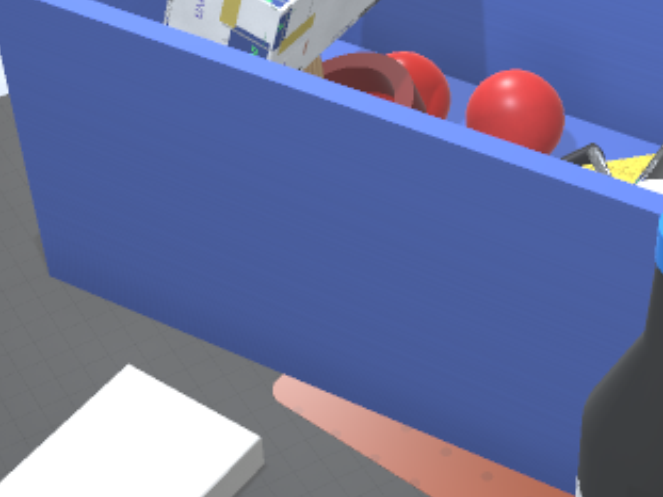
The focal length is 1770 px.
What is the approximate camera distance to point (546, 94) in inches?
43.64

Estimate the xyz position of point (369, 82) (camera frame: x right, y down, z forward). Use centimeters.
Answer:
(2.4, -10.5, 111.5)

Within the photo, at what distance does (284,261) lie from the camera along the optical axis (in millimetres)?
959

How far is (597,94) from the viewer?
115.5cm

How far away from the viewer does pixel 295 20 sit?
953 mm

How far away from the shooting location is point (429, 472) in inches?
38.17

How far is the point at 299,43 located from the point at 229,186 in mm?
96

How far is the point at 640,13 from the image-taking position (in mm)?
1095

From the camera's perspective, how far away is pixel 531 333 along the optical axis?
887mm

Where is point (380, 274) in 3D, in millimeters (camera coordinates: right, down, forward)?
(26, 13, 922)

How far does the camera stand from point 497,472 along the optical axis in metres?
0.967

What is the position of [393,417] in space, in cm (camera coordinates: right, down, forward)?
(3.5, 9.5, 99.6)

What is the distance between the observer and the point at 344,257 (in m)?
0.929
